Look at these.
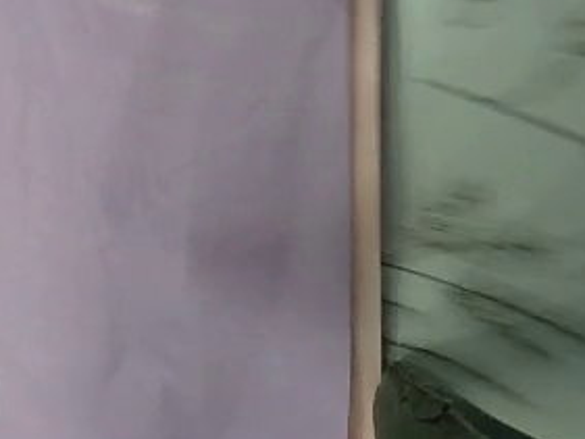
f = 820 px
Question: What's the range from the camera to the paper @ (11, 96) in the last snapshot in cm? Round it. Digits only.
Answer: 17

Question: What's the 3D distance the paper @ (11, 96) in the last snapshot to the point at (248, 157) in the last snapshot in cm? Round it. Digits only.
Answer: 6

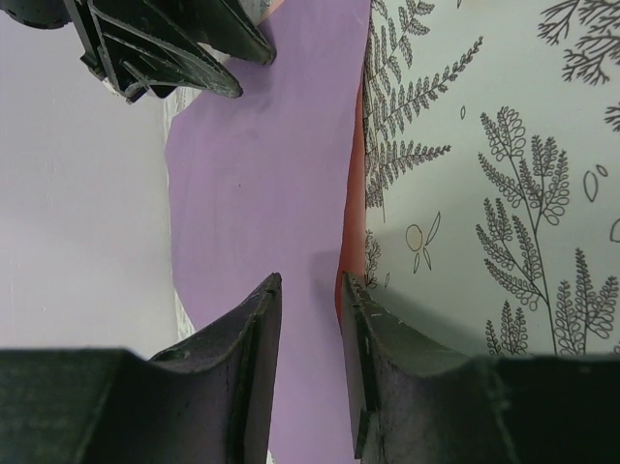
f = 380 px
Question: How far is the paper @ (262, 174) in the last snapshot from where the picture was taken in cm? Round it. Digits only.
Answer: 25

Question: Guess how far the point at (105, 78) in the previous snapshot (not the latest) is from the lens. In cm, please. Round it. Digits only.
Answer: 15

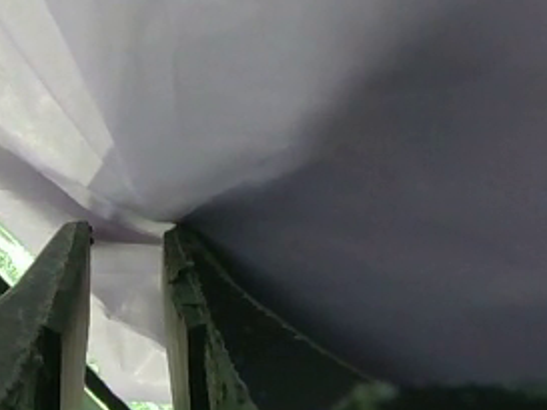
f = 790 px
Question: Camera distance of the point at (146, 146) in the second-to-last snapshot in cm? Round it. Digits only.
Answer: 67

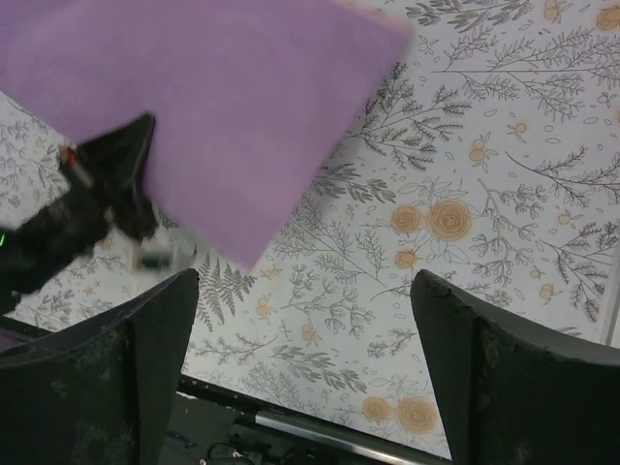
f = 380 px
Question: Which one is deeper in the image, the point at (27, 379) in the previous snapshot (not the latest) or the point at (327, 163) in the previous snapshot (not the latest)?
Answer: point at (327, 163) in the previous snapshot (not the latest)

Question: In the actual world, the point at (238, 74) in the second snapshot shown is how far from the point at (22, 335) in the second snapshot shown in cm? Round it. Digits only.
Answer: 54

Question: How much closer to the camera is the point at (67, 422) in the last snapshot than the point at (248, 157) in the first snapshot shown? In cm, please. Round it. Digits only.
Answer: 7

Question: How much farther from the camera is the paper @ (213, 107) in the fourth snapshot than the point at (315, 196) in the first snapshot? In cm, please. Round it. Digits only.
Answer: 25

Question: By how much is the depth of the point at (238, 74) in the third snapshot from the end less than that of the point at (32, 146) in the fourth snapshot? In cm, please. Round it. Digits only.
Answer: 22

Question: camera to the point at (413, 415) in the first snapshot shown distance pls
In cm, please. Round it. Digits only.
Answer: 13

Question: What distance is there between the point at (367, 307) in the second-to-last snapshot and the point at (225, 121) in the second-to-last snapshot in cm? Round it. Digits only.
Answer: 4

